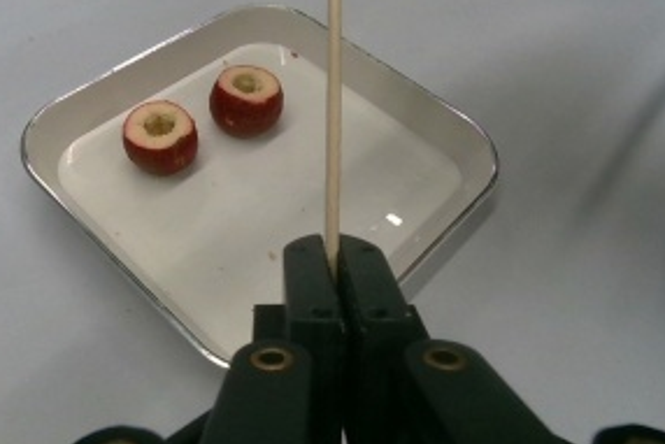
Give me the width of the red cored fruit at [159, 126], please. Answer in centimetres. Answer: Looks like 2.7 centimetres.
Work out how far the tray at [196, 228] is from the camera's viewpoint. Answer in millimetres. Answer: Estimated at 196 millimetres.
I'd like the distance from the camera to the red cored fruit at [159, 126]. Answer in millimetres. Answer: About 206 millimetres.
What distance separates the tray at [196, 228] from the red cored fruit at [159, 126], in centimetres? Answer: It's about 4.7 centimetres.
